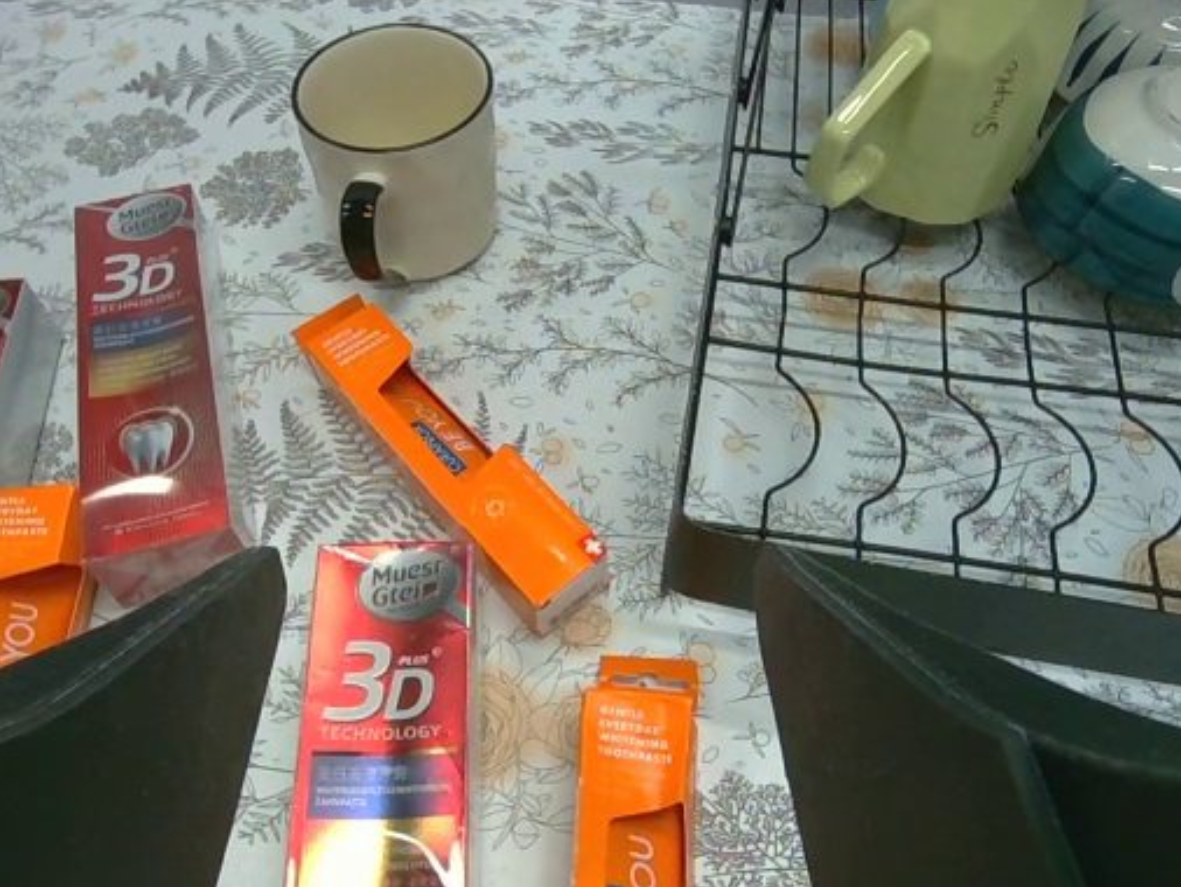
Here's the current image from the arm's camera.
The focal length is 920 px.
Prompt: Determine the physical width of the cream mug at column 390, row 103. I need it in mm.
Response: Just about 81 mm.

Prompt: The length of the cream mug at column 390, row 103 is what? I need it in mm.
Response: Roughly 116 mm.

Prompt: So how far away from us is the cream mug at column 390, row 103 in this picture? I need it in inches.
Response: Roughly 17.0 in.

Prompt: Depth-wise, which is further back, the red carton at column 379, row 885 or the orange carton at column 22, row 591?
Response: The orange carton is the more distant one.

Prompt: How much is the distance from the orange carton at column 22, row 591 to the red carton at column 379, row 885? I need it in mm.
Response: About 177 mm, straight-line.

